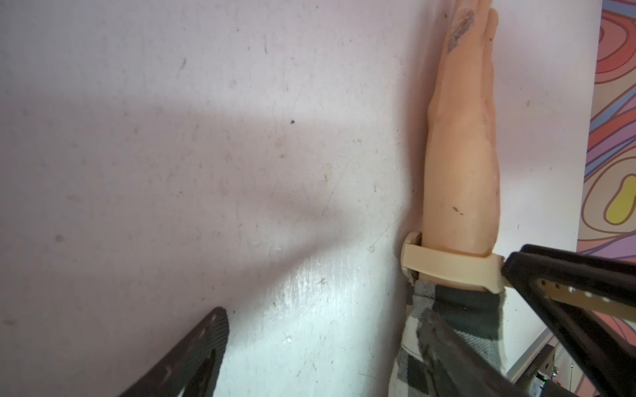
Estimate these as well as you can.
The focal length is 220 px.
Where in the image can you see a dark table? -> Not in this picture
Distance of pixel (199, 352) relative to pixel (57, 117)? Answer in meters. -> 0.081 m
Is a cream strap visible? Yes or no? -> Yes
